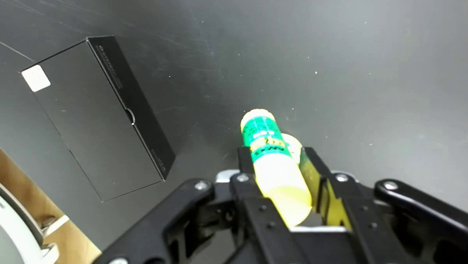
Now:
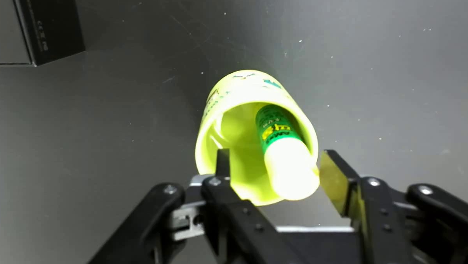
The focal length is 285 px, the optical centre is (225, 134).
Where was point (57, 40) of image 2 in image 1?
[166, 162]
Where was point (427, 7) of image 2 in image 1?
[361, 63]
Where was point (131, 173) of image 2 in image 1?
hidden
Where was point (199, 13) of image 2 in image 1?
[230, 116]
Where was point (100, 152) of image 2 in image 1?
hidden
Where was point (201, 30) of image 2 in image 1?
[234, 124]
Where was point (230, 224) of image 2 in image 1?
on the gripper
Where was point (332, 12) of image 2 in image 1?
[305, 87]
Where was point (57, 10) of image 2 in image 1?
[161, 146]
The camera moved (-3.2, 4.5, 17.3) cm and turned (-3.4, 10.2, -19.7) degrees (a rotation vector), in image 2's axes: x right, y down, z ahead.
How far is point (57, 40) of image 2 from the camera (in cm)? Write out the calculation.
Same point in image 1: (166, 162)
Lens distortion: small
Without the rotation = (166, 162) rotated by (3.4, -10.2, 19.7) degrees = (108, 115)
Parallax in y = 115 − 40 = 75 px
Pixels from centre = 115 − 134 = -19 px
Depth = (focal length × move down − pixels from centre × move ahead) / parallax = (285 × 4.5 − (-19) × 17.3) / 75 = (1282.5 − (-328.7)) / 75 = 1611.2 / 75 = 21.5 cm
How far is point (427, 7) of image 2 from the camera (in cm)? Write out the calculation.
Same point in image 1: (361, 63)
Lens distortion: small
Without the rotation = (361, 63) rotated by (3.4, -10.2, 19.7) degrees = (322, 90)
Parallax in x = 322 − 427 = -105 px
Pixels from centre = 322 − 225 = 97 px
Depth = (focal length × move right − pixels from centre × move ahead) / parallax = (285 × (-3.2) − 97 × 17.3) / (-105) = (-912 − 1678.1) / (-105) = -2590.1 / (-105) = 24.7 cm
